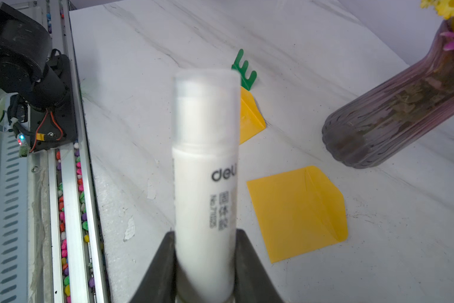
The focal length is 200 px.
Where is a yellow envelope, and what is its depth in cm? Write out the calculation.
Location: (298, 204)
Opposite edges: (258, 222), (342, 197)
Size in pixels = sqrt((342 - 258)^2 + (222 - 197)^2) = 88 px
Physical size: about 14.1 cm
Distance = focal length * physical size / size in pixels = 200 * 14.1 / 88 = 32.0 cm
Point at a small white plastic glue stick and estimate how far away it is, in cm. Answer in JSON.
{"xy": [207, 90], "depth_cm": 6.4}
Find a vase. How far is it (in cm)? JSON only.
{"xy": [391, 115], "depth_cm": 25.6}
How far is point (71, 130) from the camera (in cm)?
35.0
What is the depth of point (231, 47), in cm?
47.1
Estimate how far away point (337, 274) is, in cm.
27.9
